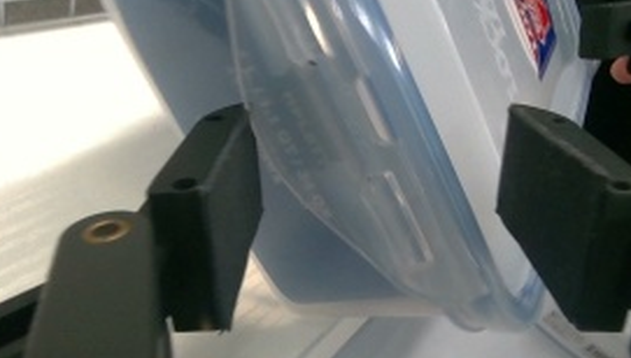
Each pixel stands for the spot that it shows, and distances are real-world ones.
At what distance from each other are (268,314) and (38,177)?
0.191 m

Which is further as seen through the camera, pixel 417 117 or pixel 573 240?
pixel 417 117

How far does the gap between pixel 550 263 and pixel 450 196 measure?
0.106ft

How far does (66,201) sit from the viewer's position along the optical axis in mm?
367

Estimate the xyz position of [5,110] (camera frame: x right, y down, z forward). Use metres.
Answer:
(-0.239, -0.054, 0.402)

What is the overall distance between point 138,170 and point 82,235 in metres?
0.349

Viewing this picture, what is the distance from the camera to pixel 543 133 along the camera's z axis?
95 mm

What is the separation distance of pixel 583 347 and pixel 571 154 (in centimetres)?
46.3

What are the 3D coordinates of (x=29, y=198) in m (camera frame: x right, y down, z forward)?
(-0.195, 0.013, 0.358)

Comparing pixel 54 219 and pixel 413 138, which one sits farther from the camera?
pixel 54 219

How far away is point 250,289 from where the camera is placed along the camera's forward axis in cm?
36.4

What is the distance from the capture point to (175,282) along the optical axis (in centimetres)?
8.6

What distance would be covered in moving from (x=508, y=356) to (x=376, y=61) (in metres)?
0.387

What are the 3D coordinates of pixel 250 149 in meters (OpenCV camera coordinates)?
(-0.014, -0.007, 0.112)

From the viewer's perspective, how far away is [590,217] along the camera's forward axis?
81 mm

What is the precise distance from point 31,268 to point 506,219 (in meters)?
0.308

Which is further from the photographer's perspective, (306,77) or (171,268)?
(306,77)

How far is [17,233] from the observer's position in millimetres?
340

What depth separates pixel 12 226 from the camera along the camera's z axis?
0.342 metres

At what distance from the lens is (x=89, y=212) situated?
0.367m

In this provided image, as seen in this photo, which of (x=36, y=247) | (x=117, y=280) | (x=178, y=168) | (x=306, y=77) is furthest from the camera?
(x=36, y=247)

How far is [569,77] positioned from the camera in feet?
0.777

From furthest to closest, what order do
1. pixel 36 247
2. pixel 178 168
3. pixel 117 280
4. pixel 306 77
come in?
pixel 36 247
pixel 306 77
pixel 178 168
pixel 117 280
